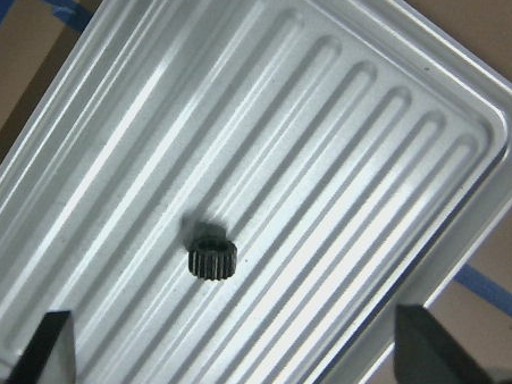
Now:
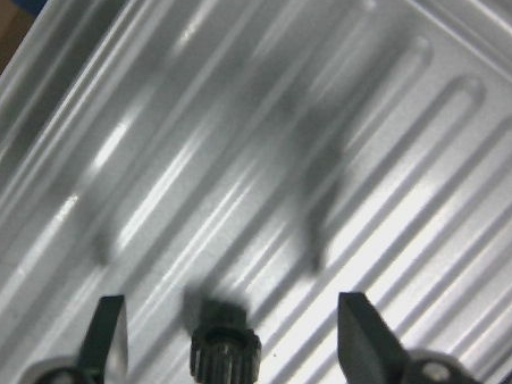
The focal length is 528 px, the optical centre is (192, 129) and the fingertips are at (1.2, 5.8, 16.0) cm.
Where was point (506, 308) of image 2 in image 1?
[401, 219]
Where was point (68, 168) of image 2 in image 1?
[101, 132]
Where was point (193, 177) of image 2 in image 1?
[187, 135]
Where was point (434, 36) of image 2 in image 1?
[342, 37]
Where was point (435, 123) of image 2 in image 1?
[346, 93]
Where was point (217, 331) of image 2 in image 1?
[206, 242]
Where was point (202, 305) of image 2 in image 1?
[195, 226]
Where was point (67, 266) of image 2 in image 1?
[100, 203]
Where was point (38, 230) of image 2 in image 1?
[80, 177]
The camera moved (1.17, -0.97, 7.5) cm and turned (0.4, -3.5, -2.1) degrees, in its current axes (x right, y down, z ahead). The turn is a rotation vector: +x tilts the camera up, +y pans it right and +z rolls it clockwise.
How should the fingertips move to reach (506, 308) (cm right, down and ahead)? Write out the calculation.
In image 1: (401, 219)
Lens distortion: small
With the camera's turn undone = (401, 219) rotated by (-0.4, 3.5, 2.1) degrees = (436, 234)
Parallax in y = 234 − 308 = -74 px
Pixels from centre = 234 − 129 = 105 px
Depth = (focal length × move down − pixels from centre × move ahead) ÷ parallax = (528 × (-0.97) − 105 × 7.5) ÷ (-74) = (-512.16 − 787.5) ÷ (-74) = -1299.66 ÷ (-74) = 17.6 cm
Right of the camera = (x − centre x) × depth ÷ focal length = (506 − 192) × 17.6 ÷ 528 = 10.5 cm
Down from the camera = (y − centre y) × depth ÷ focal length = (308 − 129) × 17.6 ÷ 528 = 6.0 cm
Offset = (right, down, depth) − fingertips = (10.5, 6.0, 17.6) − (1.2, 5.8, 16.0) = (9.3, 0.2, 1.6) cm
Between the fingers? no
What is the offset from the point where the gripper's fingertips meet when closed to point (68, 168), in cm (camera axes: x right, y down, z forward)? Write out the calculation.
In image 1: (101, 132)
Lens distortion: small
With the camera's turn undone = (101, 132) rotated by (-0.4, 3.5, 2.1) degrees = (134, 133)
Parallax in x = 134 − 68 = 66 px
Pixels from centre = 134 − 192 = -58 px
Depth = (focal length × move right − pixels from centre × move ahead) ÷ parallax = (528 × 1.17 − (-58) × 7.5) ÷ 66 = (617.76 − (-435)) ÷ 66 = 1052.76 ÷ 66 = 16.0 cm
Right of the camera = (x − centre x) × depth ÷ focal length = (68 − 192) × 16.0 ÷ 528 = -3.8 cm
Down from the camera = (y − centre y) × depth ÷ focal length = (168 − 129) × 16.0 ÷ 528 = 1.2 cm
Offset = (right, down, depth) − fingertips = (-3.8, 1.2, 16.0) − (1.2, 5.8, 16.0) = (-5.0, -4.6, 0.0) cm
Between the fingers? no
